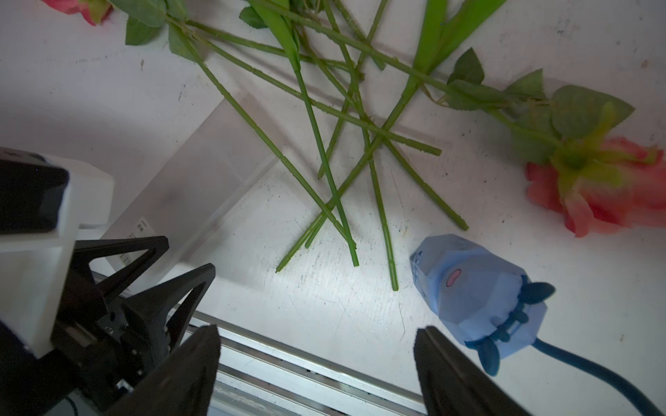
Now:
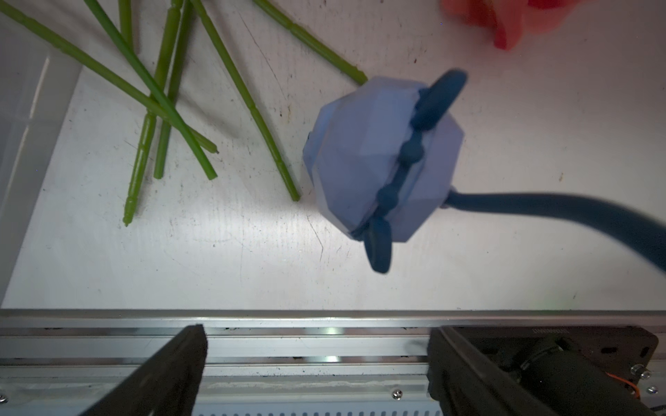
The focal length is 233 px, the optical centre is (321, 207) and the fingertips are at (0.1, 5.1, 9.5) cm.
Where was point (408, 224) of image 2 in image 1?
[507, 350]
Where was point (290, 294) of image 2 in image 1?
[369, 361]
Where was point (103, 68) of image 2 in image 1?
[302, 178]
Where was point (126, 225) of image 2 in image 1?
[275, 272]
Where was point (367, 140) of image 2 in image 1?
[492, 298]
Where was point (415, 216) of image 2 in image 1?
[513, 346]
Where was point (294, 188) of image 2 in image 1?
[396, 281]
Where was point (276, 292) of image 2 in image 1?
[358, 355]
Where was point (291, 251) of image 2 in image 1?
[379, 326]
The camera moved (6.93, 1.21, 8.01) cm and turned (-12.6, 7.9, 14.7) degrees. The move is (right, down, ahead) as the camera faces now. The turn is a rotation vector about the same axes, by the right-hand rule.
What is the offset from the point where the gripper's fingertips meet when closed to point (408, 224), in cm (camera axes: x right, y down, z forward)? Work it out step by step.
In image 1: (507, 350)
Lens distortion: small
Corrected for the turn = (507, 350) rotated by (12.6, -7.9, -14.7) degrees = (467, 240)
Shift in x = 467 − 408 = 59 px
Pixels from centre = 467 − 321 = 146 px
Depth = (focal length × move right − pixels from centre × move ahead) / shift = (233 × 6.93 − 146 × 8.01) / 59 = (1614.69 − 1169.46) / 59 = 445.23 / 59 = 7.5 cm
Right of the camera = (x − centre x) × depth / focal length = (408 − 321) × 7.5 / 233 = 2.8 cm
Down from the camera = (y − centre y) × depth / focal length = (224 − 207) × 7.5 / 233 = 0.5 cm
From the fingertips = (right, down, depth) − fingertips = (2.8, 0.5, 7.5) − (0.1, 5.1, 9.5) = (2.7, -4.6, -2.0) cm
Between the fingers? no
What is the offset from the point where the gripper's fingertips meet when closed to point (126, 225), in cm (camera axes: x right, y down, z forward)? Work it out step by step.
In image 1: (275, 272)
Lens distortion: small
Corrected for the turn = (275, 272) rotated by (12.6, -7.9, -14.7) degrees = (255, 234)
Shift in x = 255 − 126 = 129 px
Pixels from centre = 255 − 321 = -66 px
Depth = (focal length × move right − pixels from centre × move ahead) / shift = (233 × 6.93 − (-66) × 8.01) / 129 = (1614.69 − (-528.66)) / 129 = 2143.35 / 129 = 16.6 cm
Right of the camera = (x − centre x) × depth / focal length = (126 − 321) × 16.6 / 233 = -13.9 cm
Down from the camera = (y − centre y) × depth / focal length = (225 − 207) × 16.6 / 233 = 1.3 cm
From the fingertips = (right, down, depth) − fingertips = (-13.9, 1.3, 16.6) − (0.1, 5.1, 9.5) = (-14.0, -3.8, 7.1) cm
Between the fingers? no
